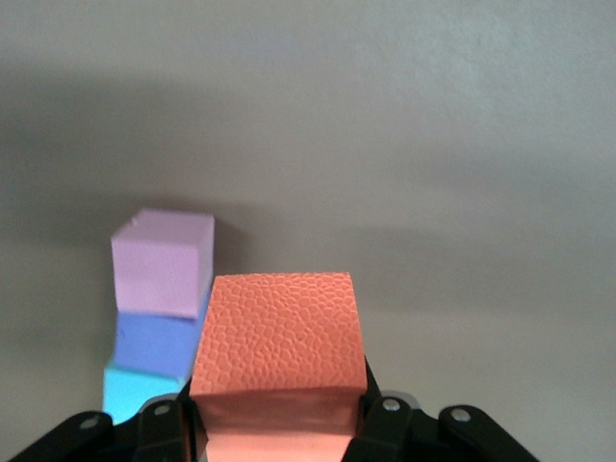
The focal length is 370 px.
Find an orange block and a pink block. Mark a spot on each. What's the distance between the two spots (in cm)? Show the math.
Orange block: at (279, 384), depth ≈ 11.5 cm
Pink block: at (164, 249), depth ≈ 25.4 cm
Gap across the image ≈ 9.7 cm
Depth gap = 25.4 - 11.5 = 13.9 cm
Distance = sqrt(gap across the image^2 + depth gap^2) = sqrt(9.7^2 + 13.9^2) = 16.9 cm
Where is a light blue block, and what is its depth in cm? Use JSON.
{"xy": [127, 389], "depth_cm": 30.4}
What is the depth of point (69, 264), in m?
0.329
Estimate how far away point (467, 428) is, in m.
0.100
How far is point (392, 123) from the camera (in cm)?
29.2
